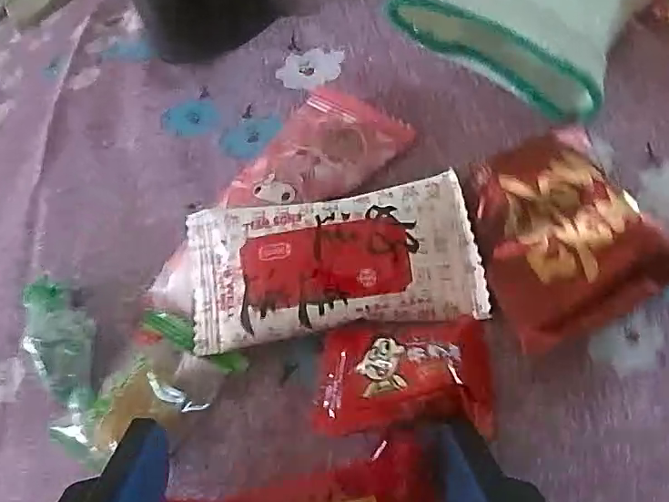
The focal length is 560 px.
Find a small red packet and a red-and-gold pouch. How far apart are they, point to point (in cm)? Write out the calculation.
Small red packet: at (402, 377), depth ≈ 12.3 cm
Red-and-gold pouch: at (575, 240), depth ≈ 11.6 cm
Offset in the image plane ≈ 5.0 cm
Depth offset = 12.3 - 11.6 = 0.7 cm
Distance = √(offset in the image plane² + depth offset²) = √(5.0² + 0.7²) = 5.0 cm
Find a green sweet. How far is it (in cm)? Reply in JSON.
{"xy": [65, 336], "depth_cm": 16.3}
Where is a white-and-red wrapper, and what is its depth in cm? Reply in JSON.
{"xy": [339, 272], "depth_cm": 13.7}
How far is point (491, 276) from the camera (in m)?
0.130
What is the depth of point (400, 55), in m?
0.191
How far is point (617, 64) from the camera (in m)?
0.158
